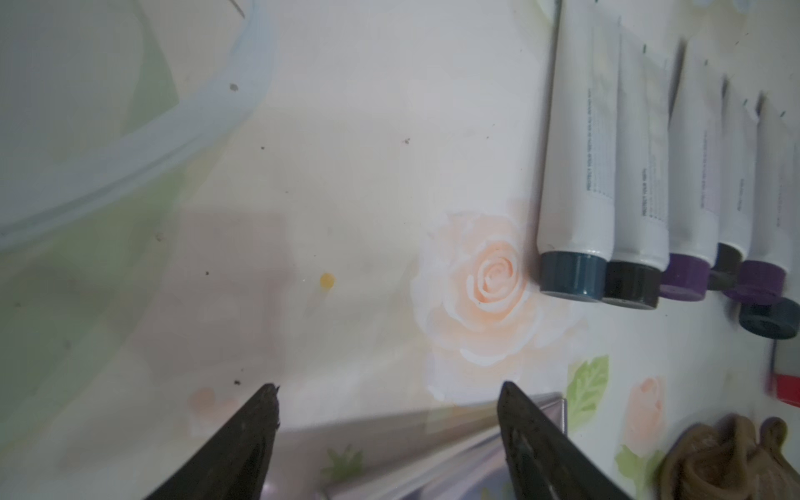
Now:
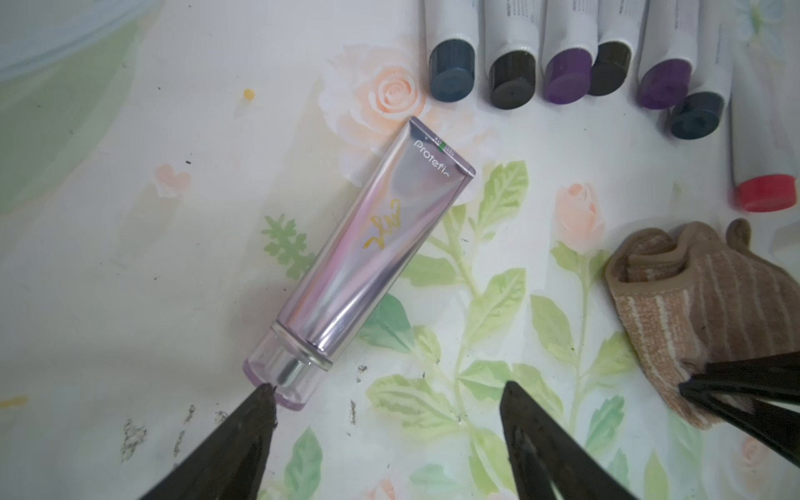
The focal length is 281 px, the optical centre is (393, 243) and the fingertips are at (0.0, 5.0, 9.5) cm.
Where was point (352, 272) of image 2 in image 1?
out of view
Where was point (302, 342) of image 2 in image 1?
out of view
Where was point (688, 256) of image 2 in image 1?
[742, 475]
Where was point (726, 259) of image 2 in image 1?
[771, 481]
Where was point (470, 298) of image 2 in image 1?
out of view
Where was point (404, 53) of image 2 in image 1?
[512, 223]
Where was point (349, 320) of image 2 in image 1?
out of view
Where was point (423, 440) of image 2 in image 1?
out of view
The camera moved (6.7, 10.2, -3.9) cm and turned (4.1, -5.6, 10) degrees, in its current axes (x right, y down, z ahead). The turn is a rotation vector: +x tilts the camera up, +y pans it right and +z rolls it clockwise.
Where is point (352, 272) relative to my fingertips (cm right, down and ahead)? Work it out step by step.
Match in image 1: out of view, so can't triangulate
Depth by eye ≈ 14.1 cm
Right of the camera = (x − centre x) × depth / focal length = (352 − 393) × 14.1 / 281 = -2.1 cm
Down from the camera = (y − centre y) × depth / focal length = (272 − 243) × 14.1 / 281 = 1.5 cm
Offset = (right, down, depth) − fingertips = (-2.1, 1.5, 14.1) − (0.0, 5.0, 9.5) = (-2.1, -3.5, 4.6) cm
Would closing now pinch that exact spot? no
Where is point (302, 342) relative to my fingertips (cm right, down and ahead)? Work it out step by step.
Match in image 1: out of view, so can't triangulate
Depth by eye ≈ 13.3 cm
Right of the camera ≈ -4.3 cm
Down from the camera ≈ 4.4 cm
Offset = (right, down, depth) − fingertips = (-4.3, 4.4, 13.3) − (0.0, 5.0, 9.5) = (-4.3, -0.6, 3.8) cm
Would closing now pinch that exact spot? no
